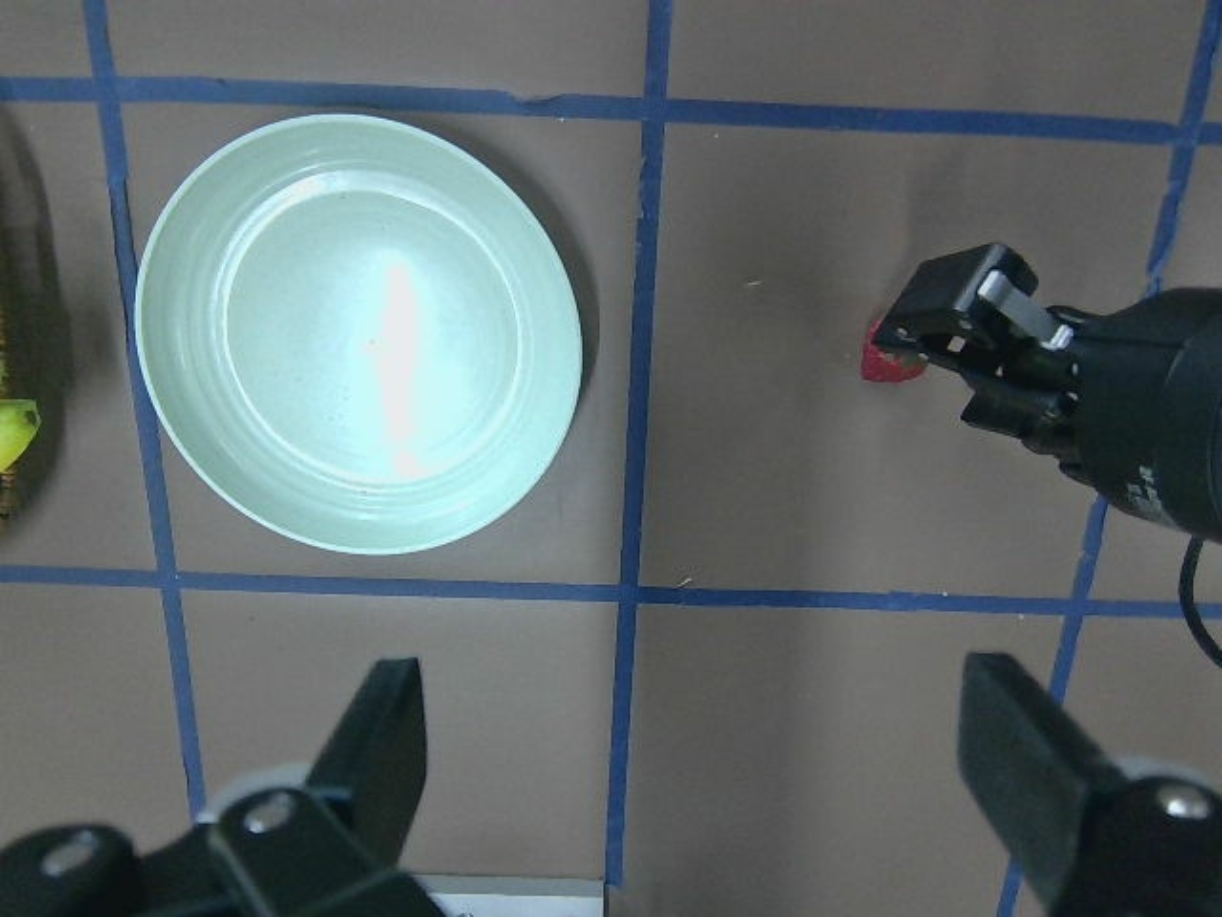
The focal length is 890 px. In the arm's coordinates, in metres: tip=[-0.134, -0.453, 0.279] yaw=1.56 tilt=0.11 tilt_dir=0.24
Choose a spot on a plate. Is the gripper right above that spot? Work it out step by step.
Plate: pixel (358, 333)
Going straight down, the gripper lands at: (646, 356)
Error right in the image ~ -0.135 m
Error up in the image ~ 0.016 m
Image right, in the arm's axes = (cos(yaw), sin(yaw)) = (cos(1.56), sin(1.56)) = (0.011, 1.000)
Image up, in the arm's axes = (-sin(yaw), cos(yaw)) = (-1.000, 0.011)
Move = error right * image right + error up * image up = -0.135 * (0.011, 1.000) + 0.016 * (-1.000, 0.011) = (-0.017, -0.135) m
Target = tip + move = (-0.134, -0.453) + (-0.017, -0.135) = (-0.151, -0.588) m
Distance to move = sqrt((-0.017)**2 + (-0.135)**2) = 0.136 m
Lined up (within 0.02 m)? 0.136 >= 0.02, so no
